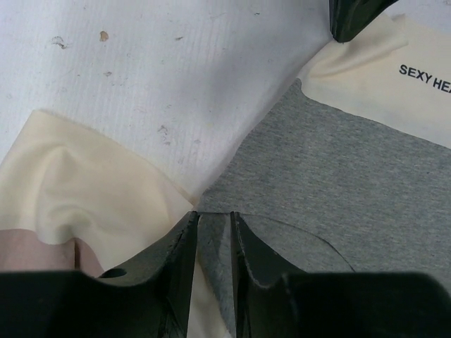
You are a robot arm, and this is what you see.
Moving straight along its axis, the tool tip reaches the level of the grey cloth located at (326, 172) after 0.038 m.
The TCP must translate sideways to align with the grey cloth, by 0.072 m right.
